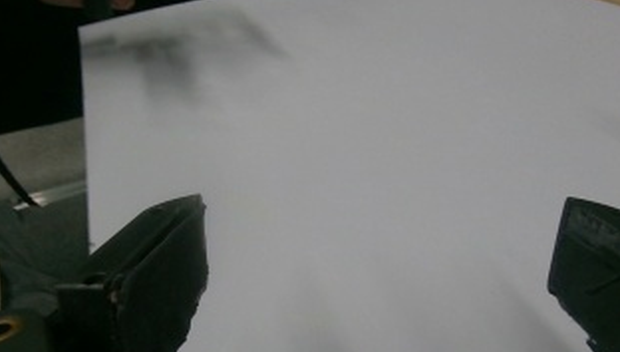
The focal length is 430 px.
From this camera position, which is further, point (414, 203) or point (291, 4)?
point (291, 4)

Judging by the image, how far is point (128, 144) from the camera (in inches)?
12.62

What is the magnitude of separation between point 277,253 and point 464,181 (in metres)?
0.11

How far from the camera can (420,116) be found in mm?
303

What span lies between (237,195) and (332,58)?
189 mm

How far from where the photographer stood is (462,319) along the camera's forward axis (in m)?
0.18

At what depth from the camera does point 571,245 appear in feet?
0.27

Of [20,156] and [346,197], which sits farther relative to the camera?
[20,156]

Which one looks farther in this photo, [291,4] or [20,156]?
[20,156]

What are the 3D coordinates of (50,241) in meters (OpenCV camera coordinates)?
(-0.183, 0.047, 0.314)

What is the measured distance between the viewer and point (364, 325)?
18.1 centimetres

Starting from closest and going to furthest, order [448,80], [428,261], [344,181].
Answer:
[428,261] < [344,181] < [448,80]

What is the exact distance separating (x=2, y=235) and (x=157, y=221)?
1.008 ft

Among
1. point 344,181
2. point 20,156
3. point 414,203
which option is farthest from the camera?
point 20,156

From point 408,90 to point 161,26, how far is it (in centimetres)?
32.1

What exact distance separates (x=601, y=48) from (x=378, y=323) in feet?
1.06

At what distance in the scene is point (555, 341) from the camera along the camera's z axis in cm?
16.3

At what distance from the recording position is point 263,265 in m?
0.21

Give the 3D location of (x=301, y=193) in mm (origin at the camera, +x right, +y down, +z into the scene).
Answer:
(-5, 11, 254)

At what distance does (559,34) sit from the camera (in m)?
0.38

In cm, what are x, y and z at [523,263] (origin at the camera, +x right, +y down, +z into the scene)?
(10.0, 4.1, 19.5)

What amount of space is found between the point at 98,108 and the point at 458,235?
0.31 metres

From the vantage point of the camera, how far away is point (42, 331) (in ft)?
0.19
